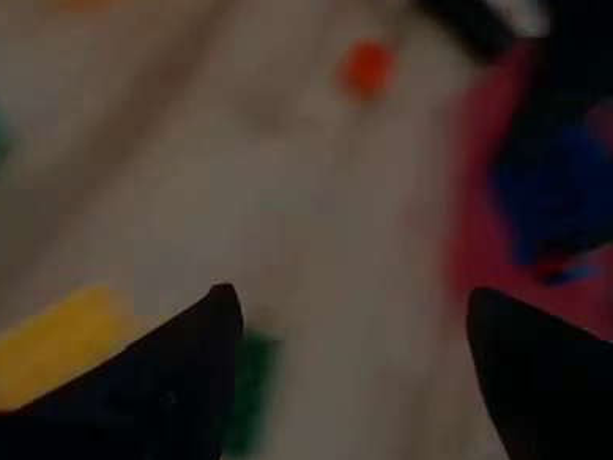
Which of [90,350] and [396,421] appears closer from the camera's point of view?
[90,350]

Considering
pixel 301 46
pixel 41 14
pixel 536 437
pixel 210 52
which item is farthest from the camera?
pixel 301 46

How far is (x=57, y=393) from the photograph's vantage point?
63 mm

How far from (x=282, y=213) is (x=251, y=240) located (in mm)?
33

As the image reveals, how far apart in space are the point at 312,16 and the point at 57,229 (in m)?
0.28

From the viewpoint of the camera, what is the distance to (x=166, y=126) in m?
0.32

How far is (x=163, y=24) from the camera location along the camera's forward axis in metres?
0.35

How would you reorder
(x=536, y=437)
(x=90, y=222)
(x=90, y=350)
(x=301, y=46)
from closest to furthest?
(x=536, y=437) < (x=90, y=350) < (x=90, y=222) < (x=301, y=46)

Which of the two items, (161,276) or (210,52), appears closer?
(161,276)

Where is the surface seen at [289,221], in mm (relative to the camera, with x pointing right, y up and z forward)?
(-12, 6, 347)

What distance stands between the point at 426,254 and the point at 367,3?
0.25 m

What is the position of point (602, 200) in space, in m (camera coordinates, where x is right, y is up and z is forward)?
(0.108, 0.011, 0.182)

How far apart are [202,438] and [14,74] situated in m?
0.28

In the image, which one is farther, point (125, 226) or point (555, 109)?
point (125, 226)

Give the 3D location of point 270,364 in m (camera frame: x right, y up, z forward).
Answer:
(-0.021, -0.080, 0.303)

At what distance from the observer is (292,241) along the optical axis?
13.48 inches

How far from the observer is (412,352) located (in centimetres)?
36.2

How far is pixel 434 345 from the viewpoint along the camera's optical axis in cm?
37.5

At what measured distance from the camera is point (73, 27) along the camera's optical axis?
1.031ft

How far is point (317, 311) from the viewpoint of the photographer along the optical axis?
33.3 centimetres

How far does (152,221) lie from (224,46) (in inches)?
6.02

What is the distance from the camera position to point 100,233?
279 mm

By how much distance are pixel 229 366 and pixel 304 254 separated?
0.25 m
